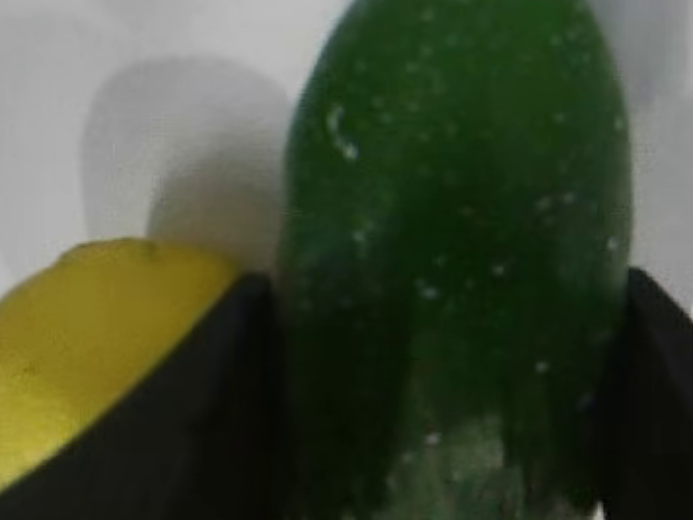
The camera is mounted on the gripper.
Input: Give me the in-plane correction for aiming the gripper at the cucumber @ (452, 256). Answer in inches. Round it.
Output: You'd go 0 in to the right and 1 in up.
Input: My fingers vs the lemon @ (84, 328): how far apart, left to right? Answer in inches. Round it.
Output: About 2 in to the left, I think.
